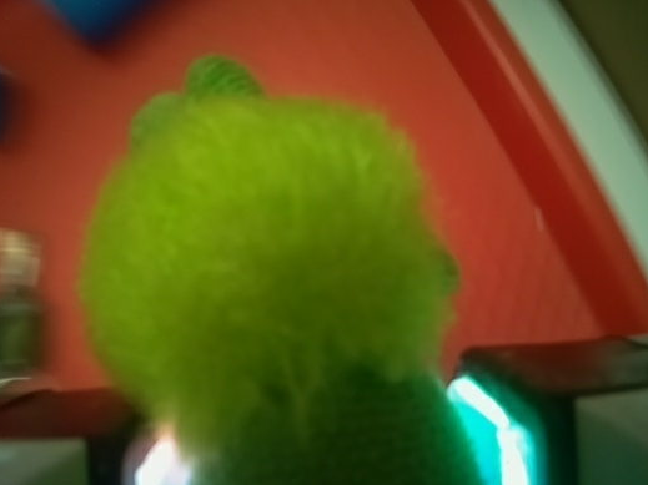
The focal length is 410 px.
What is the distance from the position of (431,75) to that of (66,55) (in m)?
0.154

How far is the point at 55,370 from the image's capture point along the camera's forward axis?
15.5 centimetres

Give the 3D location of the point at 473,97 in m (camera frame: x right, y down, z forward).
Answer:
(0.063, -0.061, 0.174)

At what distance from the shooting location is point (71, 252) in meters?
0.161

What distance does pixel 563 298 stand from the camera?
6.66 inches

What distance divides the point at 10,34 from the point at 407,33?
0.171m

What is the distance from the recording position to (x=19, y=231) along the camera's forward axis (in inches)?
6.37

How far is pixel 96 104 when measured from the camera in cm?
16.8

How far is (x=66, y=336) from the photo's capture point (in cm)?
15.7

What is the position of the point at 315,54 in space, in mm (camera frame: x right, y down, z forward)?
(-4, -79, 175)

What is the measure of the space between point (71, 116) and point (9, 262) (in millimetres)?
64

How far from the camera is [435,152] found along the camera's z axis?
17.3 cm

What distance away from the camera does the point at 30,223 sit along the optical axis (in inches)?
6.39

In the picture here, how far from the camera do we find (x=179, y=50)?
0.565ft

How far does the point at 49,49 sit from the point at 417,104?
157 mm

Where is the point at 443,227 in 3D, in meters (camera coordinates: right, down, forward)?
(0.049, -0.006, 0.170)

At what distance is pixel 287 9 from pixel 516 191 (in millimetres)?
124

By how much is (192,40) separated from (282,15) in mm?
39
